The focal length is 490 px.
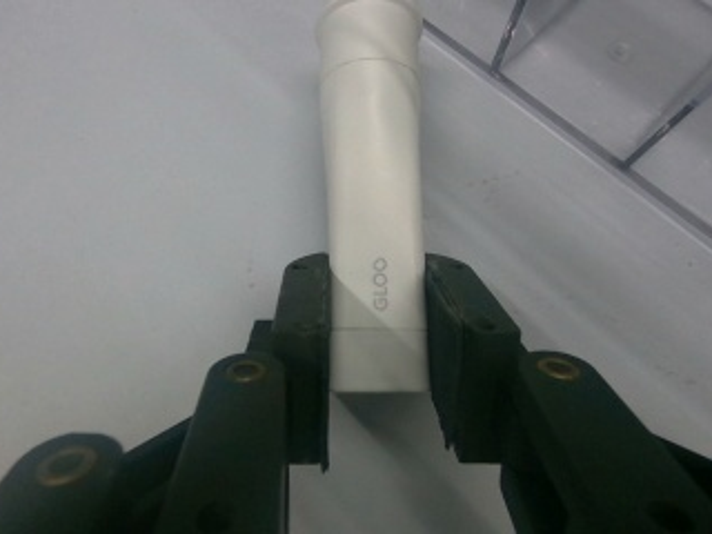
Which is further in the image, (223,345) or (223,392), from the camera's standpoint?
(223,345)

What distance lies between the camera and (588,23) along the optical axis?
0.447 ft

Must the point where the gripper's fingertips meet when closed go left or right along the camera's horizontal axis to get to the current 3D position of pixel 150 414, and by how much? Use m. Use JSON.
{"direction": "left", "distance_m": 0.050}

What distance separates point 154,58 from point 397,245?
0.097 m

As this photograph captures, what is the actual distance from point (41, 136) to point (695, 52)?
0.178 m

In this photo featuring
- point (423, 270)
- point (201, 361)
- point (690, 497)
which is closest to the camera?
point (690, 497)

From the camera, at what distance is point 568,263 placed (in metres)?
0.118

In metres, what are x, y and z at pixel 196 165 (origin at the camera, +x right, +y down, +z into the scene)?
(-0.042, -0.027, 0.125)

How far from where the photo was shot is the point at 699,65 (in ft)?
0.433

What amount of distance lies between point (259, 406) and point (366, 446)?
2.13 inches

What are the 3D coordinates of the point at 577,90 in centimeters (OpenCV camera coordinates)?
(5.8, -4.6, 12.9)

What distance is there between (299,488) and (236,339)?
0.036 meters

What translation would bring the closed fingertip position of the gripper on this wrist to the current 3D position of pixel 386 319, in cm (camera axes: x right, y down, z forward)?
(0.2, 0.3, -2.7)

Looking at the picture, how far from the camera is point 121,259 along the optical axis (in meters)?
0.118

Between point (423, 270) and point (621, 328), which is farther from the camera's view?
point (621, 328)

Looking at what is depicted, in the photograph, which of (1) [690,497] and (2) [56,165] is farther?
(2) [56,165]

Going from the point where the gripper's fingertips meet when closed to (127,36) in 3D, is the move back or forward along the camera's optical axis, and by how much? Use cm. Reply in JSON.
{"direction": "forward", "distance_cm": 2.3}

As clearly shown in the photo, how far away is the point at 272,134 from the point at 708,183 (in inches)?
4.30

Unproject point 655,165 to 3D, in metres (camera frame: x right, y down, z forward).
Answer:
(0.074, -0.025, 0.123)

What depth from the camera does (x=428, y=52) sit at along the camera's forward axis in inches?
5.27

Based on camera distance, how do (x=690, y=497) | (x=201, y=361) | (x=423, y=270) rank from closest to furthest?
(x=690, y=497) → (x=423, y=270) → (x=201, y=361)

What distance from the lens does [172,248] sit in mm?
119

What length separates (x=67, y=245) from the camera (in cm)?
11.9

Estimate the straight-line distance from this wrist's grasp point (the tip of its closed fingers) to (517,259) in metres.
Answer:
0.037

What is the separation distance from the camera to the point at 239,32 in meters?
0.136

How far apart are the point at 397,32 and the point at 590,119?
0.209 ft

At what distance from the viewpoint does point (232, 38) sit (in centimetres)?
13.5
